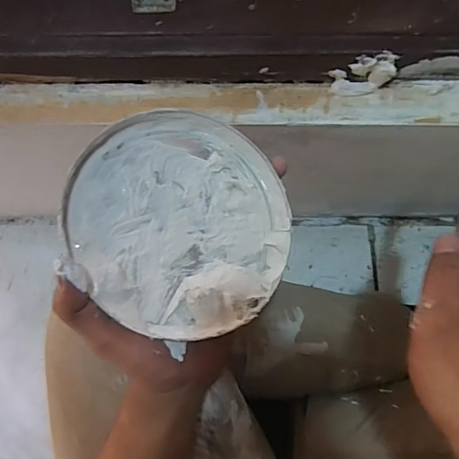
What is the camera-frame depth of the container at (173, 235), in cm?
30.6
